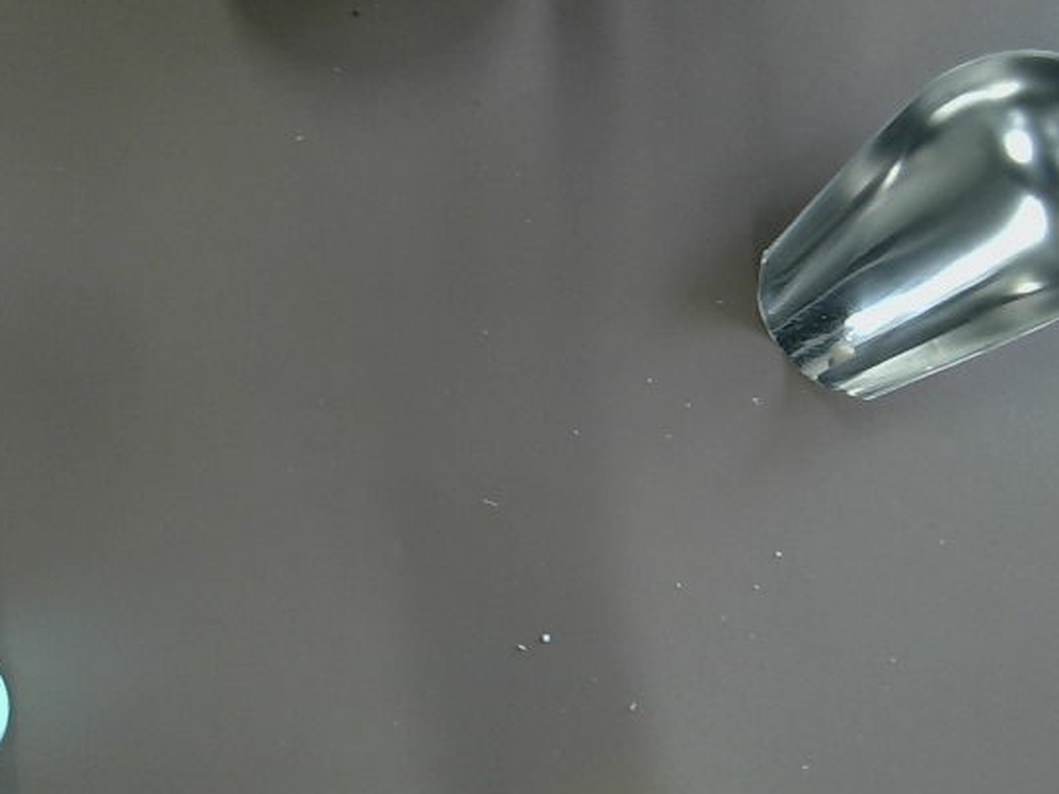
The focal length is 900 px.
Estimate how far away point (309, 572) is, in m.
0.383
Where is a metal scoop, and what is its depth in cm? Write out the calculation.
Location: (968, 227)
Endpoints: (948, 72), (1058, 320)
Size in the image = sqrt((1058 - 948)^2 + (320 - 72)^2) = 271 px
Actual size: about 9.8 cm
Distance from the camera = focal length * actual size / size in the image = 900 * 9.8 / 271 = 32.5 cm
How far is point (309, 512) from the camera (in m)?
0.383
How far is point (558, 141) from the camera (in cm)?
37.6
